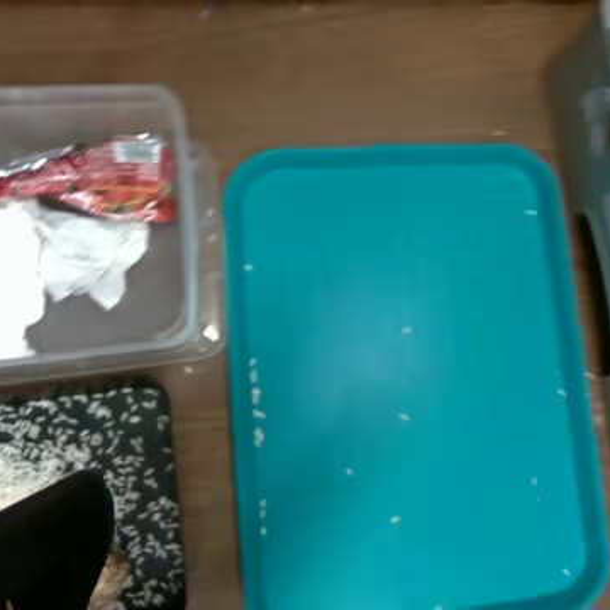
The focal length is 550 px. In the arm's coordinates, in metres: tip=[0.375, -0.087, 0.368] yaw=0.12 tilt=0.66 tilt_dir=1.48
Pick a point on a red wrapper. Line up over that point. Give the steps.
Red wrapper: pixel (105, 178)
Going straight down, the gripper lands at: (300, 430)
Offset right in the picture ≈ -0.162 m
Offset up in the picture ≈ 0.196 m
Picture right, in the arm's axes = (cos(yaw), sin(yaw)) = (cos(0.12), sin(0.12)) = (0.993, 0.120)
Picture up, in the arm's axes = (-sin(yaw), cos(yaw)) = (-0.120, 0.993)
Move = offset right × picture right + offset up × picture up = -0.162 × (0.993, 0.120) + 0.196 × (-0.120, 0.993) = (-0.184, 0.175) m
New position = tip + move = (0.375, -0.087) + (-0.184, 0.175) = (0.191, 0.088) m
Length of the move = √((-0.184)² + 0.175²) = 0.254 m
Lined up before the move (within 0.02 m)? 0.254 ≥ 0.02, so no
